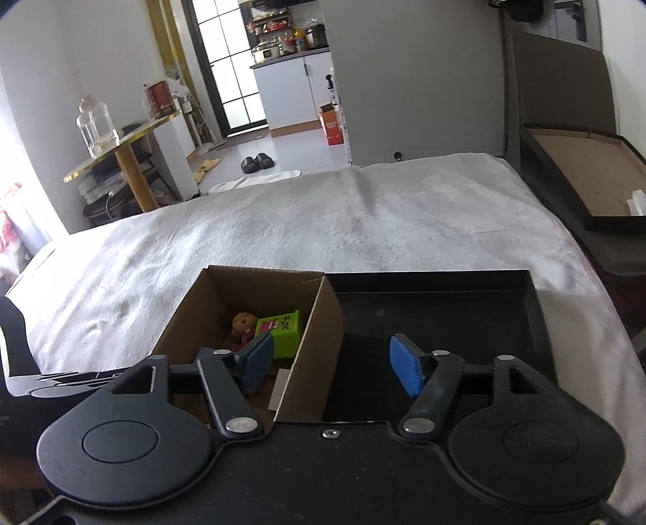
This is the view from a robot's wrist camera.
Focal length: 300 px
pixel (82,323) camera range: 46.4 cm
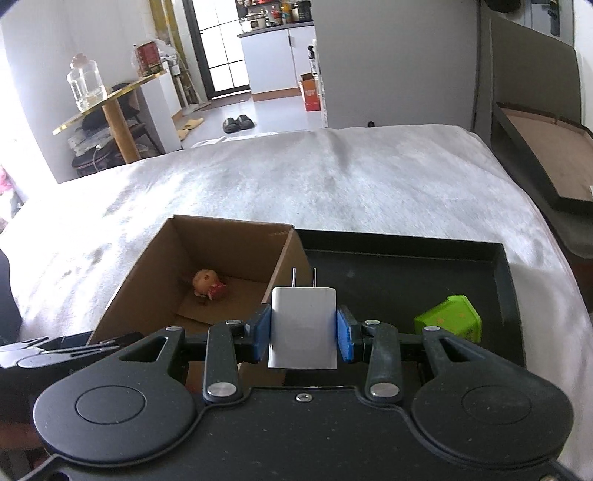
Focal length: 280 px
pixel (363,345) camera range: 8.9 cm
